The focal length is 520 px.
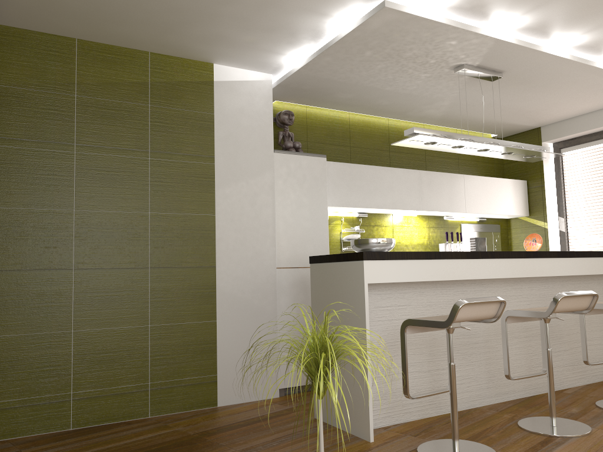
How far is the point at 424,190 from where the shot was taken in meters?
5.49

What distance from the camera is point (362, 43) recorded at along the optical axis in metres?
3.81

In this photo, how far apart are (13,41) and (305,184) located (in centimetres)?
244

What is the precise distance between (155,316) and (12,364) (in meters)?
0.96

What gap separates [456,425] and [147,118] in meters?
3.00

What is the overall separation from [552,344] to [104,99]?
4024mm

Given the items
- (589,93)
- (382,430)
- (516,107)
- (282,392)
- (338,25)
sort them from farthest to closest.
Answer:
(516,107)
(589,93)
(282,392)
(338,25)
(382,430)

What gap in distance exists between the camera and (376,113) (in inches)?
215

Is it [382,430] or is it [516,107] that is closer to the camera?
[382,430]

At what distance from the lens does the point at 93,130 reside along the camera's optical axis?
3.78 meters

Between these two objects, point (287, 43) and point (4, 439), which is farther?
point (287, 43)

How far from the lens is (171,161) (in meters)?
4.05

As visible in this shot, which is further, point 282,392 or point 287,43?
point 282,392

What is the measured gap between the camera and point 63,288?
3.59 m

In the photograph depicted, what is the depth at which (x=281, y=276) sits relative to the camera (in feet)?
14.5

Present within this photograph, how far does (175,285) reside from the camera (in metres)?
3.97

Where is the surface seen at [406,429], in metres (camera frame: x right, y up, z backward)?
(0.67, -1.30, -3.34)

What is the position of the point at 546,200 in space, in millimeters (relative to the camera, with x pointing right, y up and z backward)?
(2861, 300, -6106)

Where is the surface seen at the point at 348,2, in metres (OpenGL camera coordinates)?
(0.31, 1.45, -3.38)

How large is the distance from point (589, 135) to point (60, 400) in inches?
228

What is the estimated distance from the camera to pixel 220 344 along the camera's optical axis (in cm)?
410

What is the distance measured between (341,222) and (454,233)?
1574mm

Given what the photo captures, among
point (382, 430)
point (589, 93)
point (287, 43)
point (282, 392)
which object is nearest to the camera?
point (382, 430)
